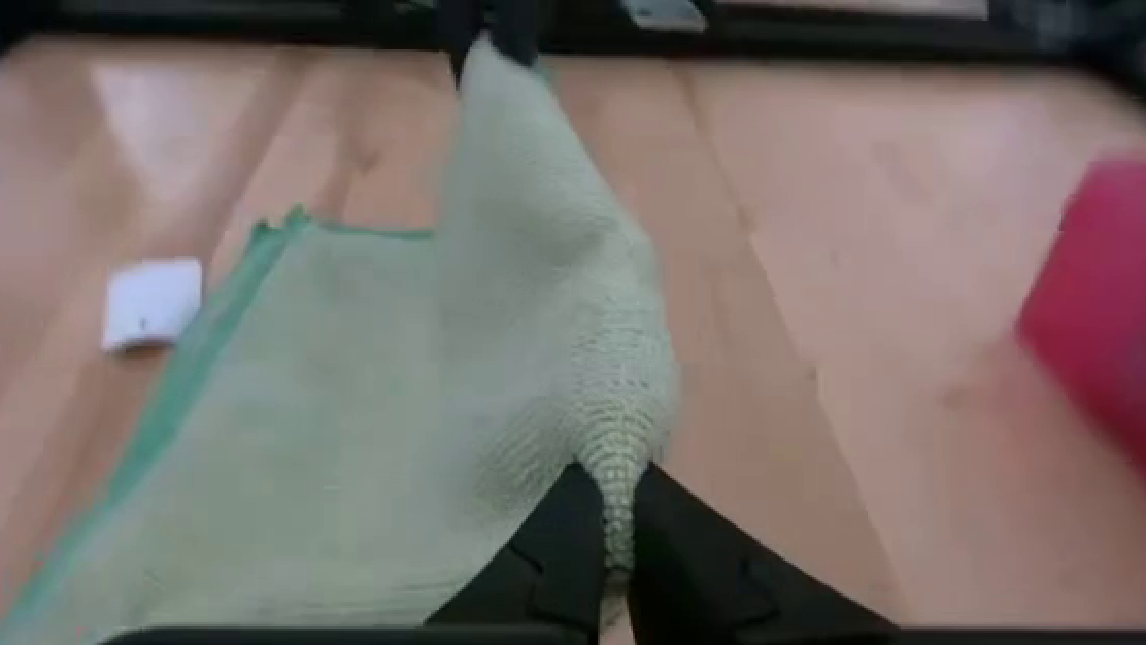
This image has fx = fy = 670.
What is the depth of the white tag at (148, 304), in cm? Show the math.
Physical span ≈ 3.4 cm
Edge pixels: (108, 304), (198, 304)
Apparent span = 198 - 108 = 90 px
Distance = focal length * physical span / apparent span = 670 * 3.4 / 90 = 25.3 cm
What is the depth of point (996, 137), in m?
0.40
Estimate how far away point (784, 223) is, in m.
0.32
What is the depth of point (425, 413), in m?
0.21
